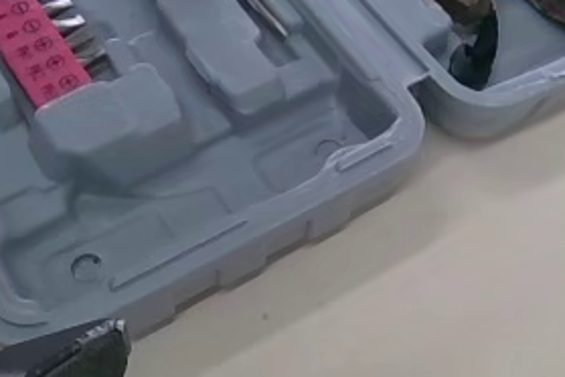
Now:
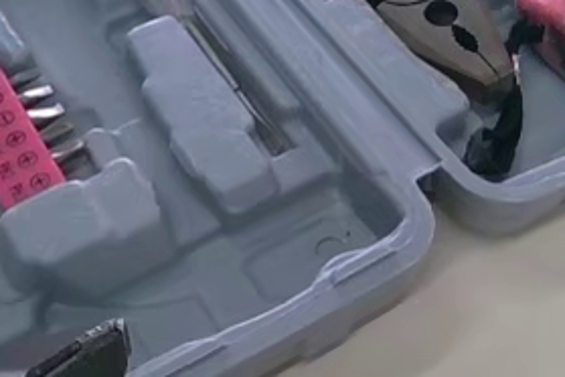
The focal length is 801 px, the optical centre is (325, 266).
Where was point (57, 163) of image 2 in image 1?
[83, 66]
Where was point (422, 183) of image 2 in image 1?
[412, 89]
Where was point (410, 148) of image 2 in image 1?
[401, 60]
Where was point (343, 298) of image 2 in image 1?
[346, 184]
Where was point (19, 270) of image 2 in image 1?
[53, 160]
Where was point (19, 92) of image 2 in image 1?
[42, 2]
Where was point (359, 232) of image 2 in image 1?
[354, 135]
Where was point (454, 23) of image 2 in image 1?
out of view
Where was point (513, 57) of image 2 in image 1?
out of view
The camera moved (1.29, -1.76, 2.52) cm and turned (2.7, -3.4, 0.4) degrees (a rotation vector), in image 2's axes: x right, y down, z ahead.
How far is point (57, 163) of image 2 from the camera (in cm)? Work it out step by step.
Match in image 1: (83, 66)
Lens distortion: small
With the camera's turn undone = (83, 66) rotated by (-2.7, 3.4, -0.4) degrees = (135, 110)
Shift in x = 135 - 57 = 78 px
Pixels from centre = 135 - 325 = -190 px
Depth = (focal length * move right - pixels from centre * move ahead) / shift = (801 * 1.29 - (-190) * 2.52) / 78 = (1033.29 - (-478.8)) / 78 = 1512.09 / 78 = 19.4 cm
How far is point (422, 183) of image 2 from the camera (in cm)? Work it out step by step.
Match in image 1: (412, 89)
Lens distortion: small
With the camera's turn undone = (412, 89) rotated by (-2.7, 3.4, -0.4) degrees = (458, 126)
Shift in y = 126 - 183 = -57 px
Pixels from centre = 126 - 266 = -140 px
Depth = (focal length * move down - pixels from centre * move ahead) / shift = (801 * (-1.76) - (-140) * 2.52) / (-57) = (-1409.76 - (-352.8)) / (-57) = -1056.96 / (-57) = 18.5 cm
